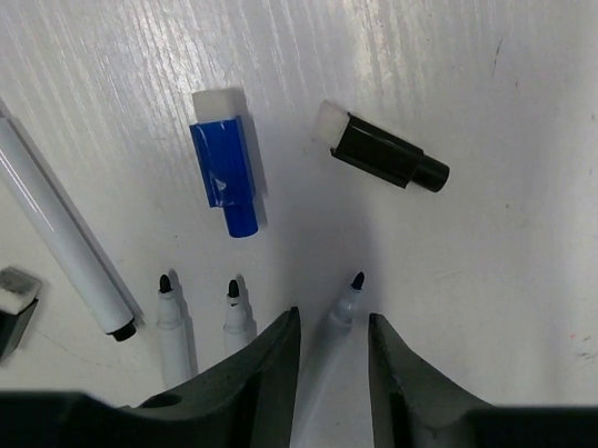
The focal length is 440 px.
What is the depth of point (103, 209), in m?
0.130
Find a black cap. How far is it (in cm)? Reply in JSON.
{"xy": [125, 332], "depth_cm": 14.0}
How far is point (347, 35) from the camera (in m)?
0.116
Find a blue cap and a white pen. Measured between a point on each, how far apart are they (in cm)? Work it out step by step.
Blue cap: pixel (221, 147), depth ≈ 11.3 cm
White pen: pixel (320, 361), depth ≈ 16.0 cm
Offset in the image plane ≈ 7.0 cm
Depth offset = 16.0 − 11.3 = 4.7 cm
Total distance = √(offset in the image plane² + depth offset²) = √(7.0² + 4.7²) = 8.4 cm
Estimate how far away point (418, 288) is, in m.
0.151
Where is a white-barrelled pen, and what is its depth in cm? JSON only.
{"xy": [236, 336], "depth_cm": 14.5}
